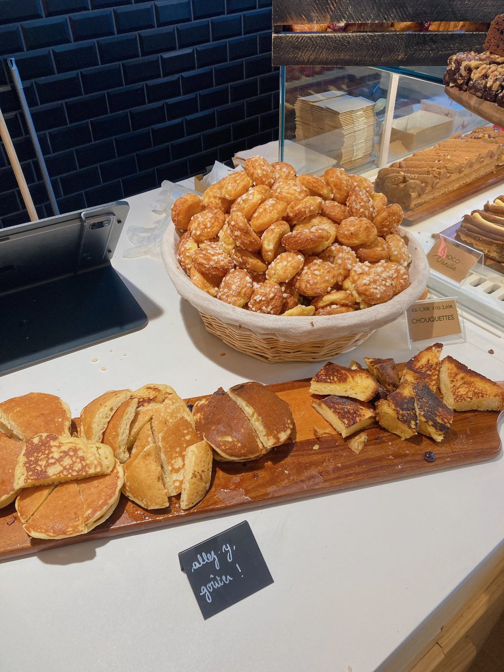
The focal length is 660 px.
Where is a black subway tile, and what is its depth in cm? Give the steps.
Location: (46, 32)
Edges: (23, 36), (69, 29)
Size in pixels = √((69 − 23)² + (36 − 29)²) = 47 px
Physical size ≈ 12.5 cm
Depth = focal length × physical size ÷ size in pixels = 660 × 12.5 ÷ 47 = 175.5 cm
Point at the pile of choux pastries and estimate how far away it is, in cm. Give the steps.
Location: (292, 241)
Edges: (173, 223), (409, 255)
Size in pixels = √((409 − 173)² + (255 − 223)²) = 238 px
Physical size ≈ 36.6 cm
Depth = focal length × physical size ÷ size in pixels = 660 × 36.6 ÷ 238 = 101.5 cm
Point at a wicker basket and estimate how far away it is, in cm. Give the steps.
Location: (292, 329)
Edges: (177, 291), (397, 317)
Size in pixels = √((397 − 177)² + (317 − 291)²) = 222 px
Physical size ≈ 33.1 cm
Depth = focal length × physical size ÷ size in pixels = 660 × 33.1 ÷ 222 = 98.4 cm
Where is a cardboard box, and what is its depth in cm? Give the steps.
Location: (420, 130)
Edges: (390, 133), (452, 125)
Size in pixels = √((452 − 390)² + (133 − 125)²) = 63 px
Physical size ≈ 13.5 cm
Depth = focal length × physical size ÷ size in pixels = 660 × 13.5 ÷ 63 = 141.4 cm
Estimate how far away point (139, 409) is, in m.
0.909
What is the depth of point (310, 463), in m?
0.921
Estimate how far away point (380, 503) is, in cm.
90.7
